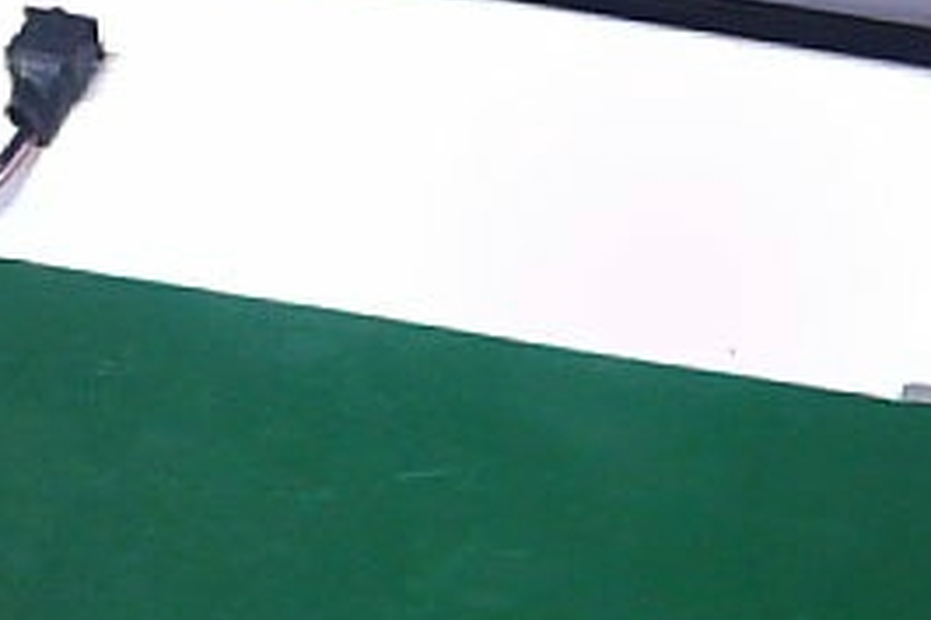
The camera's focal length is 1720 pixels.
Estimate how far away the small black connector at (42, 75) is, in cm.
48.9
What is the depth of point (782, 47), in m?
0.518
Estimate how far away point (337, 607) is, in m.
0.316
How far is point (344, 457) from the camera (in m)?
0.336
